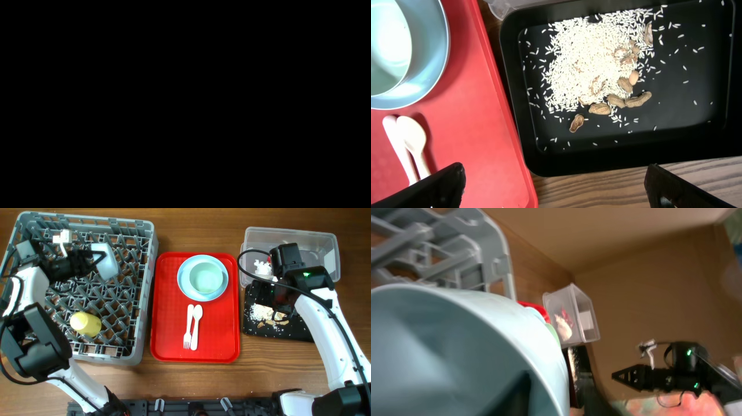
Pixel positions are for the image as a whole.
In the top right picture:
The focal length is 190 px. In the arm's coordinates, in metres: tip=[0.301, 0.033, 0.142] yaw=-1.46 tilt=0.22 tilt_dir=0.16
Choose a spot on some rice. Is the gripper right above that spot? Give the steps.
Rice: pixel (585, 63)
Spot straight below the gripper: (556, 106)
Error right in the image ~ 0.033 m
Error up in the image ~ 0.054 m
Image right, in the arm's axes = (cos(yaw), sin(yaw)) = (cos(-1.46), sin(-1.46)) = (0.111, -0.994)
Image up, in the arm's axes = (-sin(yaw), cos(yaw)) = (0.994, 0.111)
Move = error right * image right + error up * image up = 0.033 * (0.111, -0.994) + 0.054 * (0.994, 0.111) = (0.057, -0.027) m
Target = tip + move = (0.301, 0.033) + (0.057, -0.027) = (0.358, 0.006) m
Length of the move = sqrt(0.057**2 + (-0.027)**2) = 0.063 m
Lined up (within 0.02 m)? 0.063 >= 0.02, so no
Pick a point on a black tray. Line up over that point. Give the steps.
Black tray: pixel (707, 115)
Spot straight below the gripper: (556, 106)
Error right in the image ~ 0.190 m
Error up in the image ~ -0.010 m
Image right, in the arm's axes = (cos(yaw), sin(yaw)) = (cos(-1.46), sin(-1.46)) = (0.111, -0.994)
Image up, in the arm's axes = (-sin(yaw), cos(yaw)) = (0.994, 0.111)
Move = error right * image right + error up * image up = 0.190 * (0.111, -0.994) + (-0.010) * (0.994, 0.111) = (0.011, -0.190) m
Target = tip + move = (0.301, 0.033) + (0.011, -0.190) = (0.312, -0.157) m
Length of the move = sqrt(0.011**2 + (-0.190)**2) = 0.190 m
Lined up to begin with (within 0.02 m)? 0.190 >= 0.02, so no
